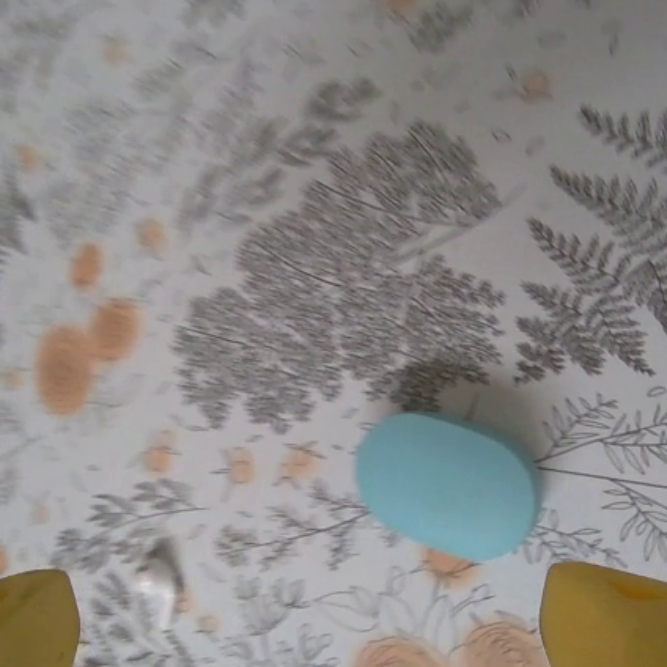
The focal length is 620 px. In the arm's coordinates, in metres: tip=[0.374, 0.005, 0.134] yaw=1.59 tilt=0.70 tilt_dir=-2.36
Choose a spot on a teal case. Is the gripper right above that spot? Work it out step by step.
Teal case: at (447, 485)
Going straight down, the gripper lands at: (482, 489)
Gap right in the picture ≈ -0.011 m
Gap up in the picture ≈ 0.000 m
Picture right, in the arm's axes = (cos(yaw), sin(yaw)) = (cos(1.59), sin(1.59)) = (-0.019, 1.000)
Picture up, in the arm's axes = (-sin(yaw), cos(yaw)) = (-1.000, -0.019)
Move = gap right * picture right + gap up * picture up = -0.011 * (-0.019, 1.000) + 0.000 * (-1.000, -0.019) = (0.000, -0.011) m
Goal = tip + move = (0.374, 0.005) + (0.000, -0.011) = (0.374, -0.006) m
Distance to move = sqrt(0.000^2 + (-0.011)^2) = 0.011 m
Lined up (within 0.02 m)? 0.011 < 0.02, so yes
